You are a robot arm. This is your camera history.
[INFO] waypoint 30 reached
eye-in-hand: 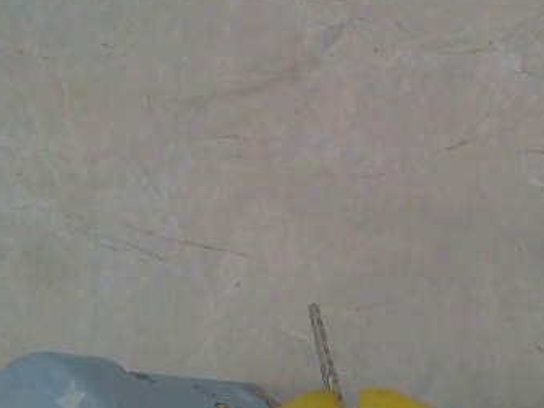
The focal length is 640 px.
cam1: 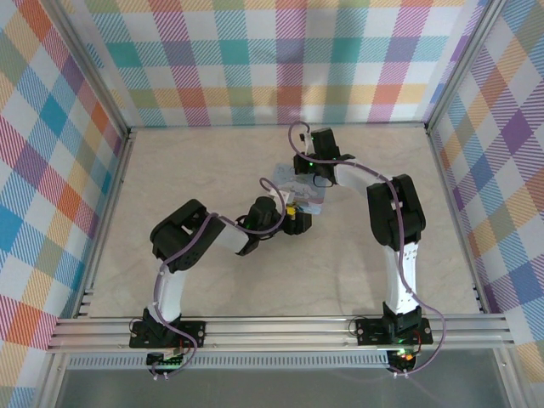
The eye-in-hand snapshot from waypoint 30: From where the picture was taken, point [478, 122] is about 0.173 meters away.
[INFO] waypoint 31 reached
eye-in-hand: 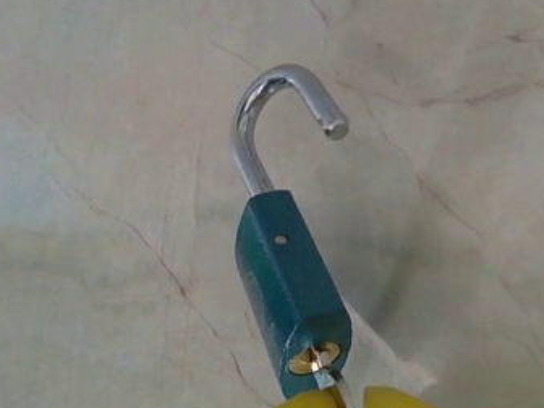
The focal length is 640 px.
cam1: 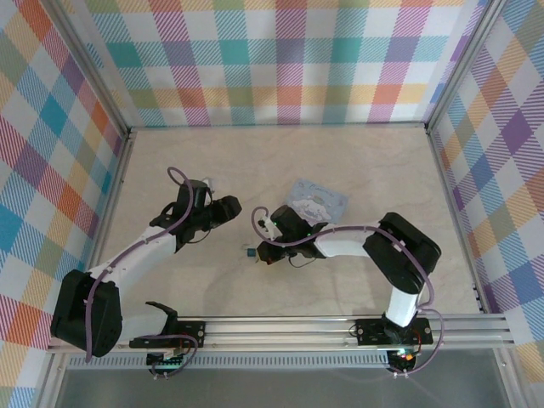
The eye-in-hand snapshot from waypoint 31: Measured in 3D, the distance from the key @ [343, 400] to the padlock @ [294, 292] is 0.017 meters.
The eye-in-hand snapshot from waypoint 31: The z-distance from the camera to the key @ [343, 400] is 0.088 meters.
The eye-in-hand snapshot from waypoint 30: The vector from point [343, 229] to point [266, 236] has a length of 0.025 meters.
